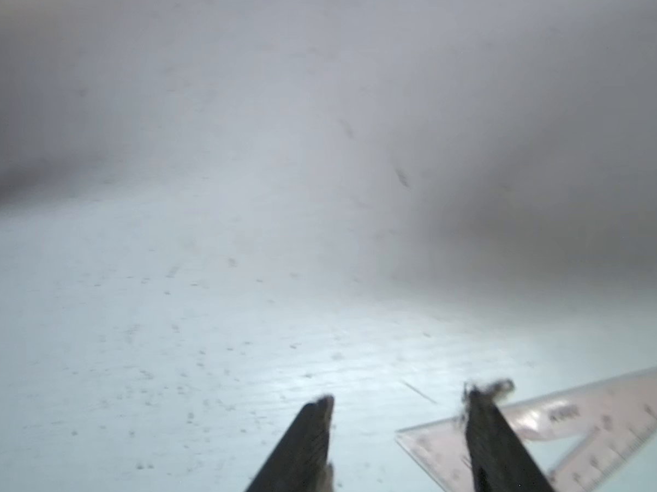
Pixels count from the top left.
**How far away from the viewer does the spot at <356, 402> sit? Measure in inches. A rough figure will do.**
7 inches

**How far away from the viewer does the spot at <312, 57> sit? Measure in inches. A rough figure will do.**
6 inches

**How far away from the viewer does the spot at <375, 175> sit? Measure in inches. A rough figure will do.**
6 inches

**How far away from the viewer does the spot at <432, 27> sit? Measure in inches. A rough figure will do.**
6 inches

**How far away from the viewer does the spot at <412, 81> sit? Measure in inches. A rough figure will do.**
6 inches

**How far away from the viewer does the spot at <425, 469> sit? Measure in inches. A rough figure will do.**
7 inches

